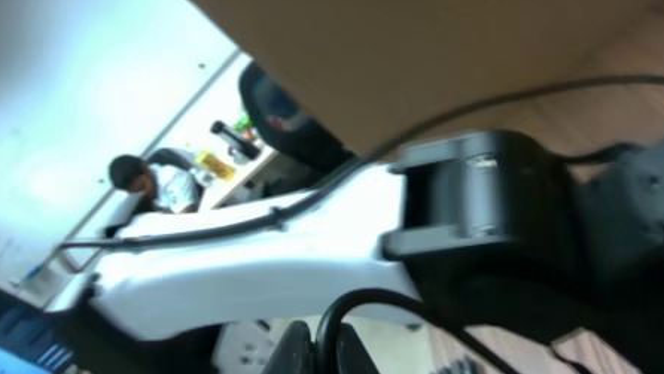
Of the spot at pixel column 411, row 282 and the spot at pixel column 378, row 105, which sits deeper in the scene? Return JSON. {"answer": "spot at pixel column 378, row 105"}
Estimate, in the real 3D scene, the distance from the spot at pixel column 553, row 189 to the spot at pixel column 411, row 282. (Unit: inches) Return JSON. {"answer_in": 2.9}
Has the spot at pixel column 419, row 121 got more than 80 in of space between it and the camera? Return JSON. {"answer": false}
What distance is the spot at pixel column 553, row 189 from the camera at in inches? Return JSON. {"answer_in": 8.1}
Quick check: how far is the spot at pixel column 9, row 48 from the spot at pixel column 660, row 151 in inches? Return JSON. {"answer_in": 102.0}
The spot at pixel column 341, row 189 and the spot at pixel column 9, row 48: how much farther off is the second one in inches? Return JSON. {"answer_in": 74.9}
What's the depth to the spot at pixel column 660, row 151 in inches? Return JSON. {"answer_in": 7.4}
